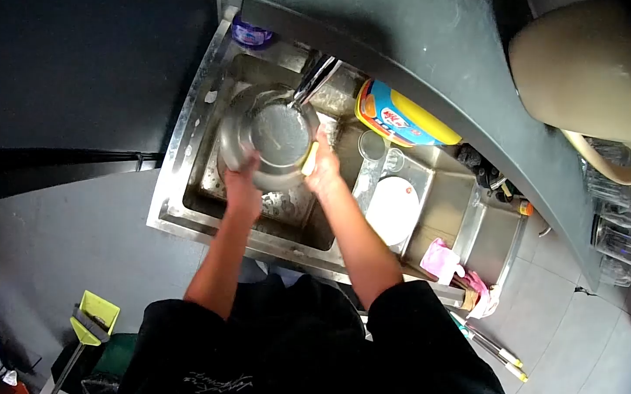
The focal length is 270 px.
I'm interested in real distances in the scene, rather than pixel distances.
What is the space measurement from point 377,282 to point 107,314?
5.066 ft

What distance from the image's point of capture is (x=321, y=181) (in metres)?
0.53

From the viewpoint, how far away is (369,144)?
27.19 inches

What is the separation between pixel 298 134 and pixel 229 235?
9.35 inches

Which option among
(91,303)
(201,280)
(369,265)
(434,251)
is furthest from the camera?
(91,303)

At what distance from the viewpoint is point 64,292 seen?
949mm

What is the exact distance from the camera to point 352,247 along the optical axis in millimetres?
471

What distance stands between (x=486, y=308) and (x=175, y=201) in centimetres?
131.8

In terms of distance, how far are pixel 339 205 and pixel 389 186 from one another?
57.9cm

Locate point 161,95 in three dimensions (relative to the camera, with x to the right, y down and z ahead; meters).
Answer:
(-0.324, -0.229, 0.484)

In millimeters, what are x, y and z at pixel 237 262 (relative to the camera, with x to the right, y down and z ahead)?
(-135, 115, 447)

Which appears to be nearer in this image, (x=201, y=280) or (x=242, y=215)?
(x=201, y=280)

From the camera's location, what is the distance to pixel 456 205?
923 mm

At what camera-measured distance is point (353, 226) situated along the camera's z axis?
484 mm

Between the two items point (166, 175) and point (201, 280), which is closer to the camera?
point (201, 280)

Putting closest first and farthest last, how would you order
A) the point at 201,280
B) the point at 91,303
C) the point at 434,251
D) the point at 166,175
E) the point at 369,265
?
the point at 201,280
the point at 369,265
the point at 166,175
the point at 434,251
the point at 91,303

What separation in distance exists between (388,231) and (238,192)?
74.2cm

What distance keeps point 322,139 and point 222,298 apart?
374 mm

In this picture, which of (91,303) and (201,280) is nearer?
(201,280)

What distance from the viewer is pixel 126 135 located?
44.1cm

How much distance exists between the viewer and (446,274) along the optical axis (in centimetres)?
87.1

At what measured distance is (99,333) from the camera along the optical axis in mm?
1021

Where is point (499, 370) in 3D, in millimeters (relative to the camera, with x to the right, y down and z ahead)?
(853, 715, 778)
